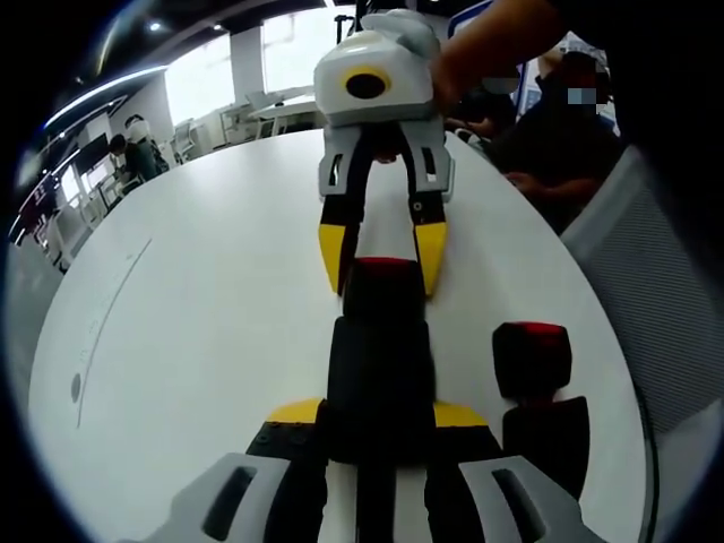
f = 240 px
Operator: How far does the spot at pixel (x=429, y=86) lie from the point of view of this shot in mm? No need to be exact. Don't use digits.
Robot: one hundred nine millimetres
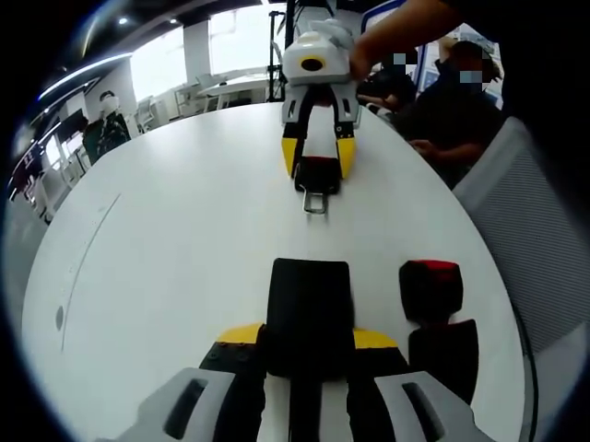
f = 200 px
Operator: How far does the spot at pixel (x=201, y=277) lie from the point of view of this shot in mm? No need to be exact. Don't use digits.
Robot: one hundred forty-eight millimetres
